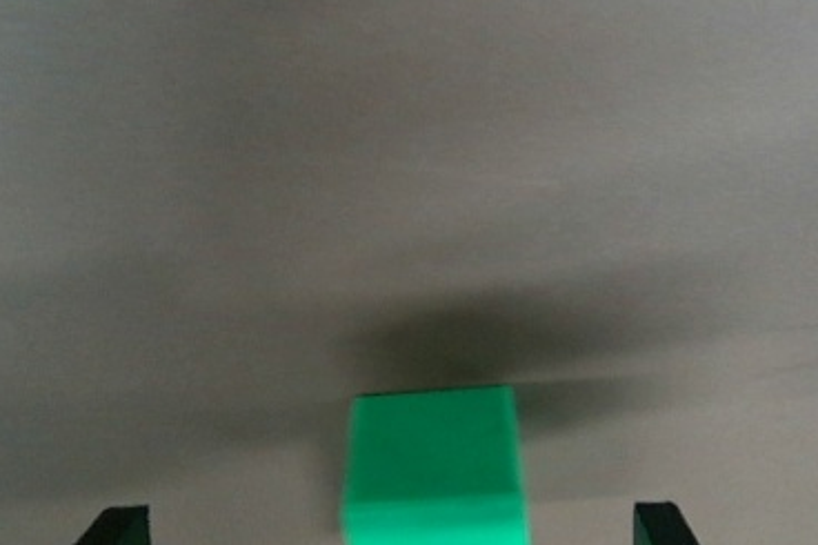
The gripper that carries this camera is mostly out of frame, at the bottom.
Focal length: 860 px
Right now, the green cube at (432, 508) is 8 mm from the gripper tips.
